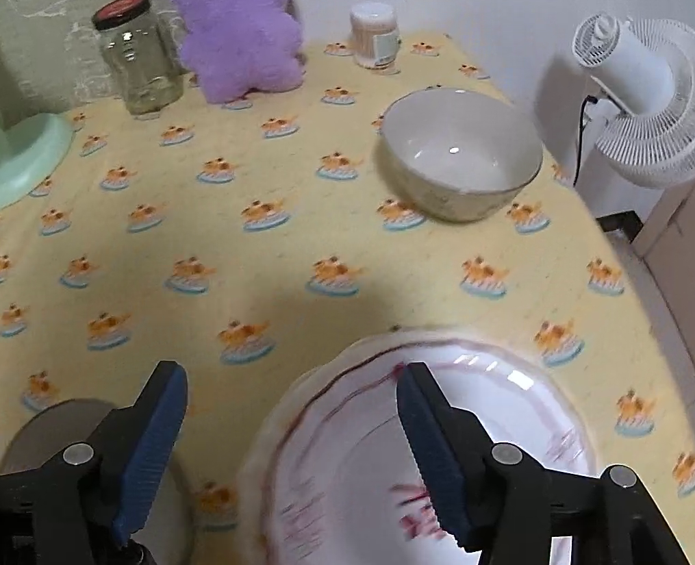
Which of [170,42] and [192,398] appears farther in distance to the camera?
[170,42]

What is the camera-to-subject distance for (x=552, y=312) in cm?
29.7

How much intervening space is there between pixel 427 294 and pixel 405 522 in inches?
6.39

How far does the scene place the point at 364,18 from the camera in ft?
1.358

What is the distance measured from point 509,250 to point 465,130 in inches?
4.27

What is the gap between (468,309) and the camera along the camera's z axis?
301 millimetres

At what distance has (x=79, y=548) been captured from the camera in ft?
0.155

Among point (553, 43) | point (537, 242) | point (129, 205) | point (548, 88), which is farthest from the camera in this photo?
point (548, 88)

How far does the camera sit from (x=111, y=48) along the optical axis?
35.4cm

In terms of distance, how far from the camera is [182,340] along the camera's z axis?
29.2 cm

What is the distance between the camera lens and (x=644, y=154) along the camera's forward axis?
49.1cm

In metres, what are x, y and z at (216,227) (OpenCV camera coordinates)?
(-0.111, -0.047, 0.346)

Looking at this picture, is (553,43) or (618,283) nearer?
(618,283)

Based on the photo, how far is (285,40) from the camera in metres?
0.396

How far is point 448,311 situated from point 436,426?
8.55 inches

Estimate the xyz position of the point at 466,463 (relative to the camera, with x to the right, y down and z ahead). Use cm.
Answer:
(2.5, 3.6, 7.7)

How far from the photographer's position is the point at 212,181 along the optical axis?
374 mm

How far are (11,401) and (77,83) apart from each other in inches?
17.29

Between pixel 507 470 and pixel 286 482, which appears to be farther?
pixel 286 482

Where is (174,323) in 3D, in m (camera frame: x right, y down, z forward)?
(-0.130, 0.032, 0.299)

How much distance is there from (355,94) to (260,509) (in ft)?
1.341

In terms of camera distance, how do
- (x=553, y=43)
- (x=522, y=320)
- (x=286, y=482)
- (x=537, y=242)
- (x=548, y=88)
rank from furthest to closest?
(x=548, y=88)
(x=553, y=43)
(x=537, y=242)
(x=522, y=320)
(x=286, y=482)

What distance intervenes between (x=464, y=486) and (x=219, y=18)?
1.480 feet
